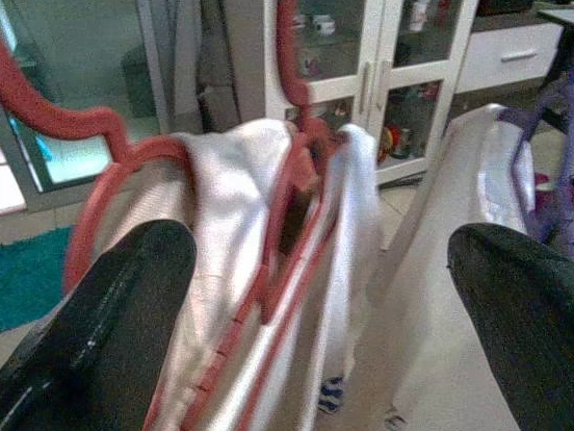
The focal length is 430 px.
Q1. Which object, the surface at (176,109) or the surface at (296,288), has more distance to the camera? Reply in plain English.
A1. Farther: the surface at (176,109)

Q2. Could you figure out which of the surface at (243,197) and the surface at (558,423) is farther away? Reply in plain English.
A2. My answer is the surface at (243,197).

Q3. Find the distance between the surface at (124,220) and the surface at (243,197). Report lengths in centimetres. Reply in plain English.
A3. I get 5.3 centimetres.

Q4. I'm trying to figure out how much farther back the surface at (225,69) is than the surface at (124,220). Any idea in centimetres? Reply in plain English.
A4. The surface at (225,69) is farther by 97.5 centimetres.

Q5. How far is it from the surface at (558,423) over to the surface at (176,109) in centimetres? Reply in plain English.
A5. It's about 123.6 centimetres.

